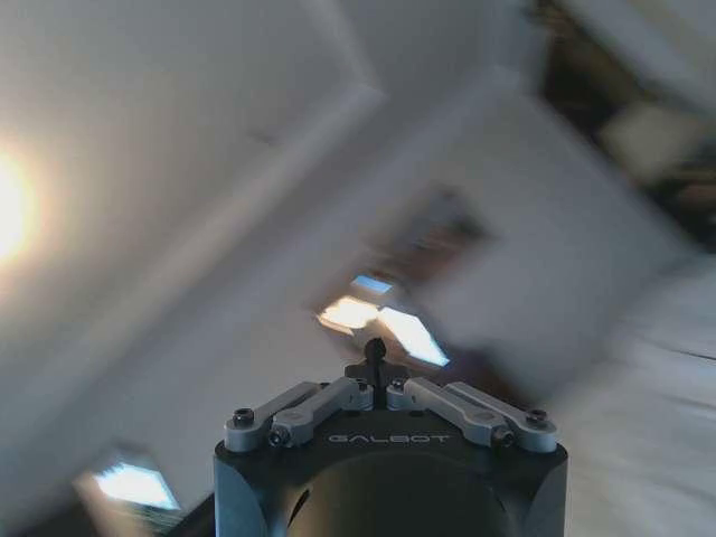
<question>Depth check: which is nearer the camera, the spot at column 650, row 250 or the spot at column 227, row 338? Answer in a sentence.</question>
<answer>The spot at column 650, row 250 is nearer.</answer>
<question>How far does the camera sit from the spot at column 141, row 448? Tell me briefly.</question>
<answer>Looks like 11.2 ft.</answer>
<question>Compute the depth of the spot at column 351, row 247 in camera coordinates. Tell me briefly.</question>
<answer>About 10.8 ft.</answer>
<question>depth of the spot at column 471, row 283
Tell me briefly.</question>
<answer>About 10.3 ft.</answer>
